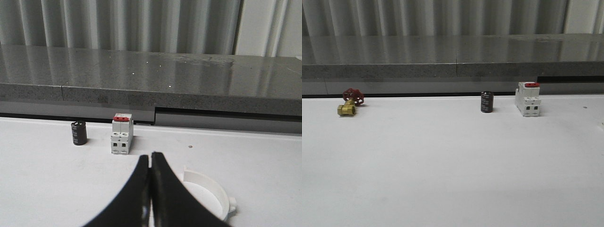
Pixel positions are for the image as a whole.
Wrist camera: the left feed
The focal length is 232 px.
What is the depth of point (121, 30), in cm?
103.3
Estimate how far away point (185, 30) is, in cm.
102.1
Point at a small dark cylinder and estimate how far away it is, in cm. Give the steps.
Location: (79, 132)
Endpoints: (78, 121), (80, 145)
Size in pixels = sqrt((80 - 78)^2 + (145 - 121)^2) = 24 px
Real size ≈ 5.3 cm
Distance from the camera = focal length * real size / size in pixels = 232 * 5.3 / 24 = 51.2 cm
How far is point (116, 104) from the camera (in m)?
0.584
